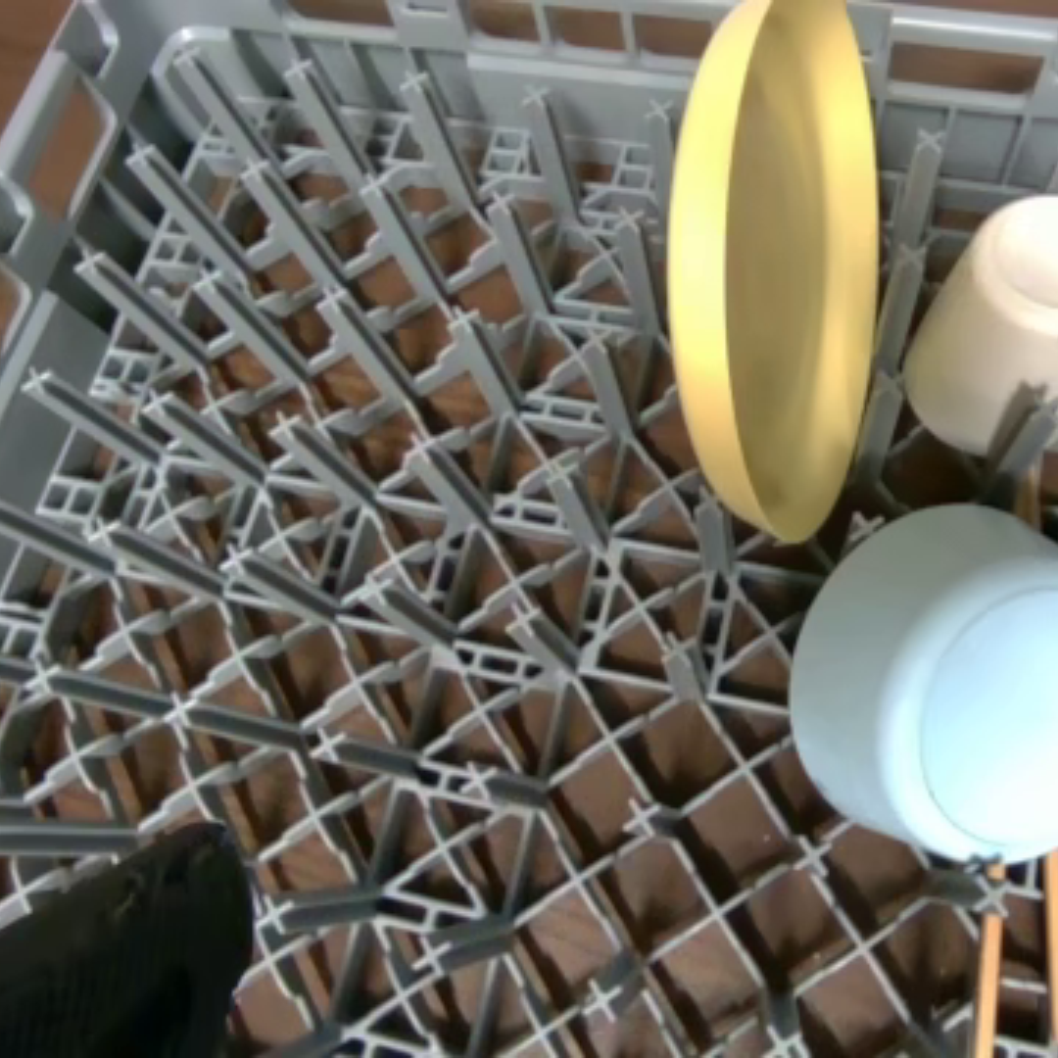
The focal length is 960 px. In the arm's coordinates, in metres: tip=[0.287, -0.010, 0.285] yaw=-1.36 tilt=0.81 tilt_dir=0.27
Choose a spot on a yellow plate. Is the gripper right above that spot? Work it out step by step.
Yellow plate: pixel (771, 268)
Where the gripper would land: (703, 874)
Error right in the image ≈ 0.027 m
Error up in the image ≈ 0.213 m
Image right, in the arm's axes = (cos(yaw), sin(yaw)) = (cos(-1.36), sin(-1.36)) = (0.209, -0.978)
Image up, in the arm's axes = (-sin(yaw), cos(yaw)) = (0.978, 0.209)
Move = error right · image right + error up · image up = 0.027 · (0.209, -0.978) + 0.213 · (0.978, 0.209) = (0.214, 0.018) m
Goal = tip + move = (0.287, -0.010) + (0.214, 0.018) = (0.501, 0.008) m
Length of the move = √(0.214² + 0.018²) = 0.215 m
Lined up (within 0.02 m)? 0.215 ≥ 0.02, so no
